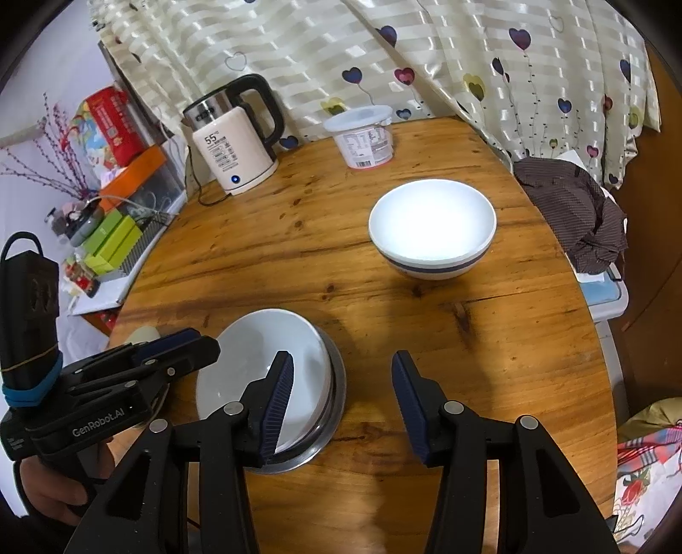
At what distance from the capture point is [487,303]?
20.5 centimetres

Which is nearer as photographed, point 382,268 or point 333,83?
point 382,268

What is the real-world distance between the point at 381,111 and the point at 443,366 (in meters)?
0.375

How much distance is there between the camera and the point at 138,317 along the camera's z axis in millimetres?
382

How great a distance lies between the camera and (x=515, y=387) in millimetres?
156

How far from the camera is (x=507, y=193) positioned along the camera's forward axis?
0.274m

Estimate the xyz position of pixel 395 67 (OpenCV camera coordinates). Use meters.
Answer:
(0.130, -0.522, 0.440)

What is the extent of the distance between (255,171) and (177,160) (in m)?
0.461

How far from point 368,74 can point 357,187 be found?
363 millimetres

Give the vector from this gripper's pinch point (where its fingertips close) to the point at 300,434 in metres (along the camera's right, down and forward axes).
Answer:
(-0.025, 0.048, 0.006)

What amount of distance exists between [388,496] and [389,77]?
729 millimetres

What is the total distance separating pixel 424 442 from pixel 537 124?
83.7cm

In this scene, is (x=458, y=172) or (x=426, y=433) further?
(x=458, y=172)

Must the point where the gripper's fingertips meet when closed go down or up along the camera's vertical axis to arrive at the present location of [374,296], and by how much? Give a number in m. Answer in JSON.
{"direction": "up", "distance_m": 0.030}

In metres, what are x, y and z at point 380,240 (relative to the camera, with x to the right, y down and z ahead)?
(0.032, -0.040, 0.210)

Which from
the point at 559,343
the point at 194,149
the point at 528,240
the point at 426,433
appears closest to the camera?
the point at 426,433

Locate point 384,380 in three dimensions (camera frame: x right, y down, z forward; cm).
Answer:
(3.5, 7.3, 19.8)

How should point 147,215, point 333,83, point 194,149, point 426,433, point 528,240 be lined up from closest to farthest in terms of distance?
point 426,433, point 528,240, point 333,83, point 194,149, point 147,215

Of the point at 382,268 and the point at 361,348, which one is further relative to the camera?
the point at 382,268

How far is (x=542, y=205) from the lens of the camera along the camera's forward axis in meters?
0.471

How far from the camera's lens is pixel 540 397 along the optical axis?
14.3 cm

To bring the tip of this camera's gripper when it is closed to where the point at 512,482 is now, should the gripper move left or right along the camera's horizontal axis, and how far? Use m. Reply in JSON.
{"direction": "right", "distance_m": 0.048}

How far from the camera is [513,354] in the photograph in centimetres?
17.1

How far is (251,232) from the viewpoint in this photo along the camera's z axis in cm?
39.6

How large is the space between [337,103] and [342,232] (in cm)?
44.2

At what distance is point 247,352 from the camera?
194 millimetres

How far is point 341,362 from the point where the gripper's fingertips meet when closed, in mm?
50
